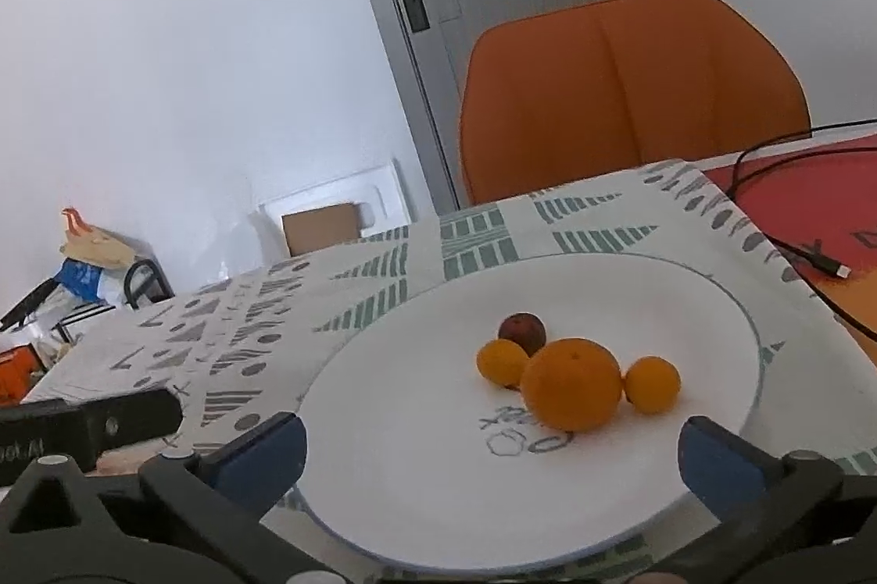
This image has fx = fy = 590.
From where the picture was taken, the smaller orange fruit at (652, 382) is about 23.1 centimeters away.
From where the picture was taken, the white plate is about 24.6 centimeters away.
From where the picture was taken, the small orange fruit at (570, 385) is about 23.2 centimeters away.
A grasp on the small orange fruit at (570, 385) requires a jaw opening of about 4.3 centimeters.
